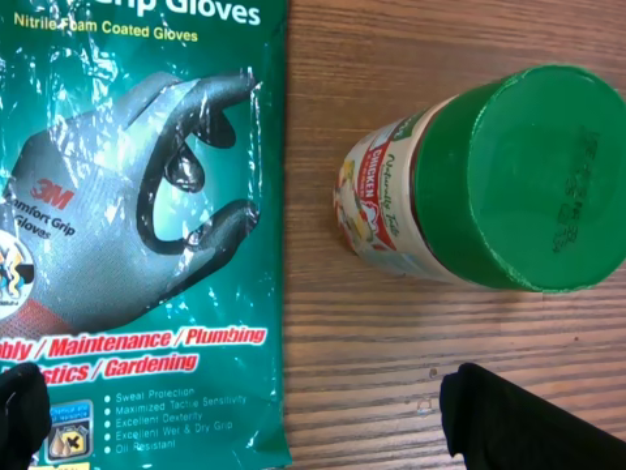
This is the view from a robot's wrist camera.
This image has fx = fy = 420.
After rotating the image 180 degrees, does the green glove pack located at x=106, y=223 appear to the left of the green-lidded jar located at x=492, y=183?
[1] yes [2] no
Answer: [2] no
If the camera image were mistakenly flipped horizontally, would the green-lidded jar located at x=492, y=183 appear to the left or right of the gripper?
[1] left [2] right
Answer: [1] left
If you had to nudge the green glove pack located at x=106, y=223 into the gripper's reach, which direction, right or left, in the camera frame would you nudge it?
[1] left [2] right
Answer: [2] right
